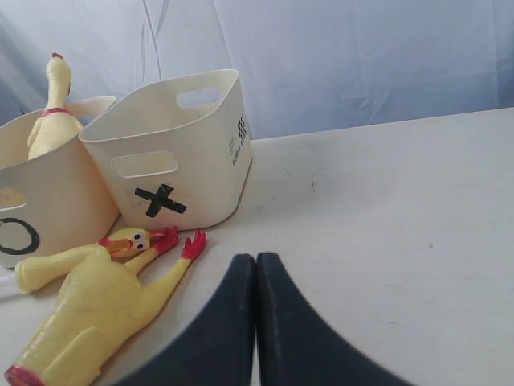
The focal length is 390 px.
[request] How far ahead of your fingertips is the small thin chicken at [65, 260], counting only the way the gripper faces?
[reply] 291 mm.
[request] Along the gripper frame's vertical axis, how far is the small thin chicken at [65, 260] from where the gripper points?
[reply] 176 mm down.
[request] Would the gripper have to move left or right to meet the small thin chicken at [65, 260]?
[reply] Left.
